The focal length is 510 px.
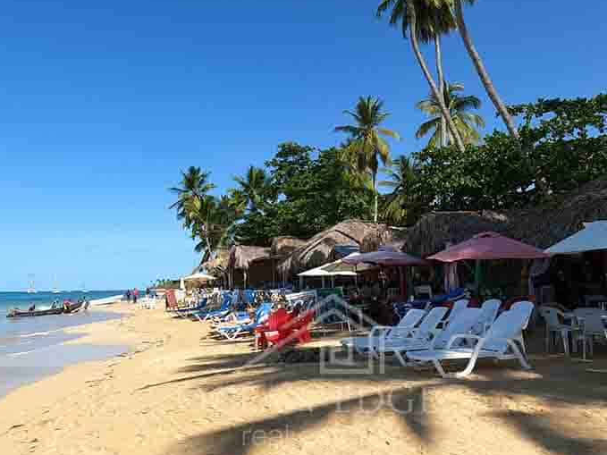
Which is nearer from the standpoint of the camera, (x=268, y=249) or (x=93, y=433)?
(x=93, y=433)

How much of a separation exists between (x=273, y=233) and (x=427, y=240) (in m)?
16.3

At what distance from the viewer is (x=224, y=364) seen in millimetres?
7798

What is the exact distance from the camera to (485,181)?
1531cm

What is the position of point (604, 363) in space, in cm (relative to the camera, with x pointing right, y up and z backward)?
(356, -161, -599)

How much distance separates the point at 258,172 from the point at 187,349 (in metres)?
25.2

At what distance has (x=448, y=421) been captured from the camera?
158 inches

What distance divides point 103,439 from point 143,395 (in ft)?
4.83

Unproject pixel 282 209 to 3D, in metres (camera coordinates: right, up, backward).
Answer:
(-1.04, 0.89, -25.89)

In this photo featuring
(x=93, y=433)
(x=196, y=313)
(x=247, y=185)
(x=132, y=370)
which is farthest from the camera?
(x=247, y=185)

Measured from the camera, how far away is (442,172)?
52.8 ft

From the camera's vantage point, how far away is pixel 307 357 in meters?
7.22

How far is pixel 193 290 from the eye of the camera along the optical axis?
33.8m

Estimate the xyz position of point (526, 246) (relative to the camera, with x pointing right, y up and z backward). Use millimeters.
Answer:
(3738, -318, -8559)

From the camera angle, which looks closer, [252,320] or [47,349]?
[252,320]

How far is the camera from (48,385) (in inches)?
331

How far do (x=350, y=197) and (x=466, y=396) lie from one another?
770 inches

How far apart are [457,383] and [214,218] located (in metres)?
31.7

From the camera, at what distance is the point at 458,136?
18500 millimetres

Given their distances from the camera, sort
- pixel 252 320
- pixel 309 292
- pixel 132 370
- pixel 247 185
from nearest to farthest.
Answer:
pixel 132 370
pixel 252 320
pixel 309 292
pixel 247 185

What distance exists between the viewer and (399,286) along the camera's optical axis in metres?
13.9

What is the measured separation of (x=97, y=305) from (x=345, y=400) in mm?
49725

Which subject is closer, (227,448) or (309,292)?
(227,448)
